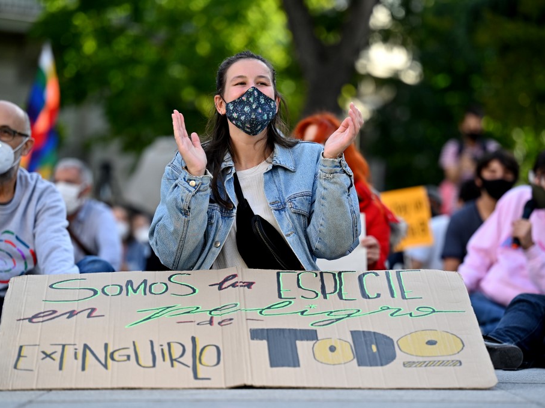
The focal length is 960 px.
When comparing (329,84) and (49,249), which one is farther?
(329,84)

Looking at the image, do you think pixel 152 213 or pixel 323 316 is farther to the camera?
pixel 152 213

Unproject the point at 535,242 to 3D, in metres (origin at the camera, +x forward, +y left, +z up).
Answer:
(6.01, -1.64, -0.24)

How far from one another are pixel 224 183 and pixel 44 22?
1350cm

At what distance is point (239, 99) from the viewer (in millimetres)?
4481

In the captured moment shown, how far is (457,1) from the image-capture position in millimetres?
14419

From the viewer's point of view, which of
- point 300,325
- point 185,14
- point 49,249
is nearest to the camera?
point 300,325

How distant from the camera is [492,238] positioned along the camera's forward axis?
6374 millimetres

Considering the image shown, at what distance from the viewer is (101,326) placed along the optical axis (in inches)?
157

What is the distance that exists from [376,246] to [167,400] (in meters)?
2.57

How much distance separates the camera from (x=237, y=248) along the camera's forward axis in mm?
4505

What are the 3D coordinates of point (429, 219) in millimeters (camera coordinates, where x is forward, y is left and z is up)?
(9151, -1490, -148)

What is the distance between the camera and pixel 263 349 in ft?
12.8

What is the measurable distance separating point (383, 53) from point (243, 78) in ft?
63.6

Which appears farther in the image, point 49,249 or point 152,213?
point 152,213

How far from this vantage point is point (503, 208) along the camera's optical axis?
6.40 metres

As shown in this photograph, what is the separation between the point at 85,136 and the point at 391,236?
1890 centimetres

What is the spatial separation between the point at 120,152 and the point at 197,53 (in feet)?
10.2

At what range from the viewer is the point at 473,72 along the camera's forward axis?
1891cm

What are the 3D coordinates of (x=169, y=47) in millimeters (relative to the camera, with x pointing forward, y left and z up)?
(18132, 1934, 2943)

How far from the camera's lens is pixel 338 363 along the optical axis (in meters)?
3.85

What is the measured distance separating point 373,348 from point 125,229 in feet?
28.7

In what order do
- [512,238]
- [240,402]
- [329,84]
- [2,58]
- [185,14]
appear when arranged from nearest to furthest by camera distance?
[240,402], [512,238], [329,84], [185,14], [2,58]
